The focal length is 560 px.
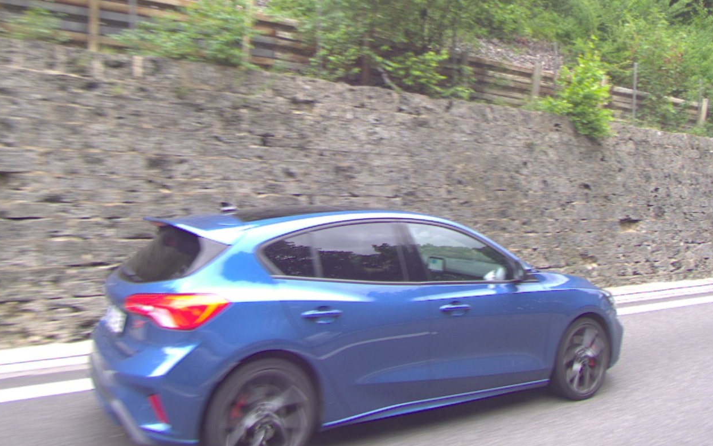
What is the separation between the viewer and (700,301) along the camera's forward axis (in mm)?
8756

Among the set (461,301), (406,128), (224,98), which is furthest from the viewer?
(406,128)

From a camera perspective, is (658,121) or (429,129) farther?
(658,121)

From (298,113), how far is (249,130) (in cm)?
77

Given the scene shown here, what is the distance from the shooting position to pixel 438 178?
337 inches

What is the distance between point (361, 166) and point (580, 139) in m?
5.07

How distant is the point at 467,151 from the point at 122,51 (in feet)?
17.2

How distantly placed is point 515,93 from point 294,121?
17.2 ft

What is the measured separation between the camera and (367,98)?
8093mm

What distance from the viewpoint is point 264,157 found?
7.01 m

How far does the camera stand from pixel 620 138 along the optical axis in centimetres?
1139

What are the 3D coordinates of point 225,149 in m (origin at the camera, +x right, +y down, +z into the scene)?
(-1.62, -0.86, 6.83)

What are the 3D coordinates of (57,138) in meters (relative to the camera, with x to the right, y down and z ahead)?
(-3.17, -0.86, 5.84)

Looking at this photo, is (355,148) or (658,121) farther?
(658,121)

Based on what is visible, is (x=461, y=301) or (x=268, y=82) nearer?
(x=461, y=301)

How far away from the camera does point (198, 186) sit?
6540mm

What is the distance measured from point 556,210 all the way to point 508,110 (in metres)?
1.85

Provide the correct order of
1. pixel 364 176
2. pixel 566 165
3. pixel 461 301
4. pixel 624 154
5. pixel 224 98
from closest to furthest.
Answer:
pixel 461 301 → pixel 224 98 → pixel 364 176 → pixel 566 165 → pixel 624 154

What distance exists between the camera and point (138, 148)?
6.25 metres

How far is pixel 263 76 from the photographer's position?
7253mm

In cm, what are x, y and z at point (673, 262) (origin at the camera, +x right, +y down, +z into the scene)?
(631, 75, 1136)

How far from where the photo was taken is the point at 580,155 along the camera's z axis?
10.5 metres

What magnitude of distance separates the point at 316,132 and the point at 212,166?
1561mm
